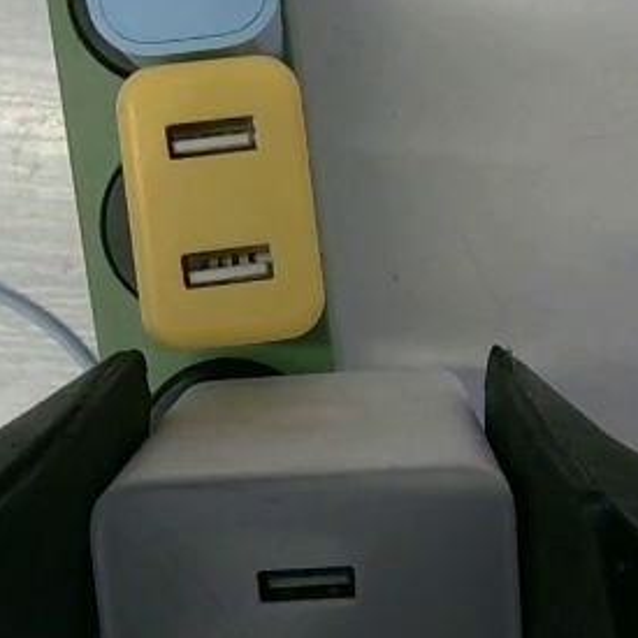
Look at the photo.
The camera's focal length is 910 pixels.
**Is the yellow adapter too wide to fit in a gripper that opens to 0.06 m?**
No.

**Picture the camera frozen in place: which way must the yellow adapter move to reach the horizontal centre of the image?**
Right.

